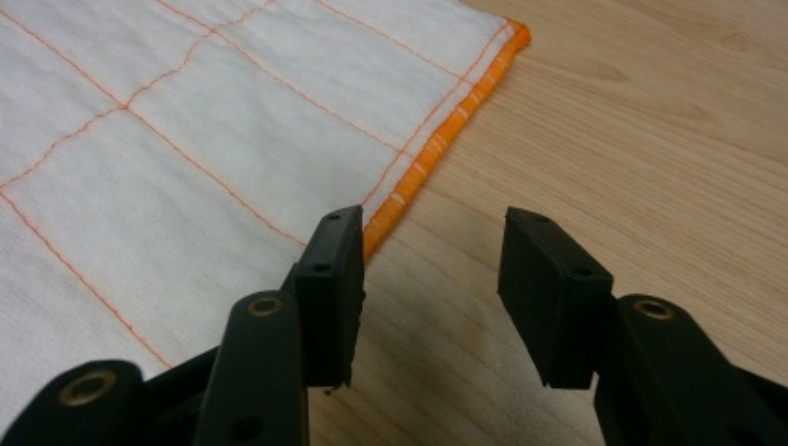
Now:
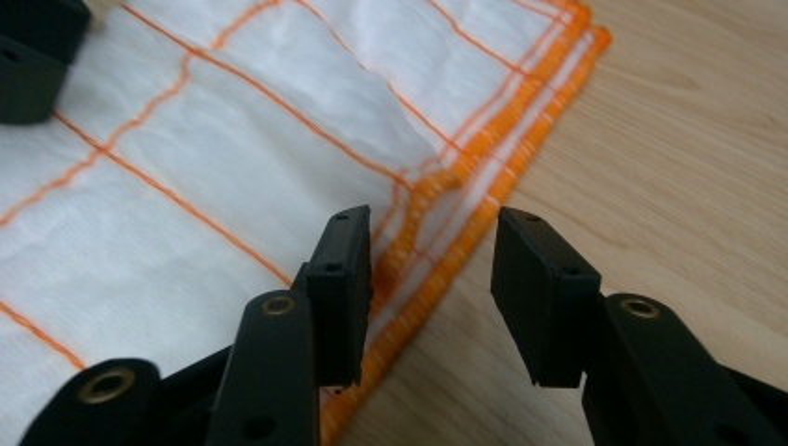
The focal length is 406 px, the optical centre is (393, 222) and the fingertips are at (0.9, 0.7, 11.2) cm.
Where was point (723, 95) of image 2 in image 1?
[652, 87]
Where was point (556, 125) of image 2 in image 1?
[472, 119]
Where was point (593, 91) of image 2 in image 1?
[516, 86]
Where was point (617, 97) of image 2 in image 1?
[540, 90]
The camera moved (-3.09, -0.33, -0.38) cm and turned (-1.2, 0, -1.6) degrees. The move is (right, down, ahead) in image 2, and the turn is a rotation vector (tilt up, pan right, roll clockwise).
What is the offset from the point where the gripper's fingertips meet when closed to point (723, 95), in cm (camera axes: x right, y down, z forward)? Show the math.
In image 1: (652, 87)
Lens distortion: small
With the camera's turn undone = (652, 87) rotated by (1.2, 0, 1.6) degrees = (658, 85)
Shift in x = 658 - 723 = -65 px
Pixels from centre = 658 - 393 = 265 px
Depth = (focal length × move right - pixels from centre × move ahead) / shift = (406 × (-3.09) - 265 × (-0.38)) / (-65) = (-1254.54 - (-100.7)) / (-65) = -1153.84 / (-65) = 17.8 cm
Right of the camera ≈ 14.7 cm
Down from the camera ≈ -5.6 cm
Offset = (right, down, depth) - fingertips = (14.7, -5.6, 17.8) - (0.9, 0.7, 11.2) = (13.8, -6.3, 6.6) cm
Would closing now pinch that exact spot? no
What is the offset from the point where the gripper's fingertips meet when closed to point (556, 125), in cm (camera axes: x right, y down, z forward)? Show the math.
In image 1: (472, 119)
Lens distortion: small
With the camera's turn undone = (472, 119) rotated by (1.2, 0, 1.6) degrees = (475, 112)
Shift in x = 475 - 556 = -81 px
Pixels from centre = 475 - 393 = 82 px
Depth = (focal length × move right - pixels from centre × move ahead) / shift = (406 × (-3.09) - 82 × (-0.38)) / (-81) = (-1254.54 - (-31.16)) / (-81) = -1223.38 / (-81) = 15.1 cm
Right of the camera = (x - centre x) × depth / focal length = (556 - 393) × 15.1 / 406 = 6.1 cm
Down from the camera = (y - centre y) × depth / focal length = (125 - 222) × 15.1 / 406 = -3.6 cm
Offset = (right, down, depth) - fingertips = (6.1, -3.6, 15.1) - (0.9, 0.7, 11.2) = (5.2, -4.3, 3.9) cm
Would closing now pinch that exact spot? no
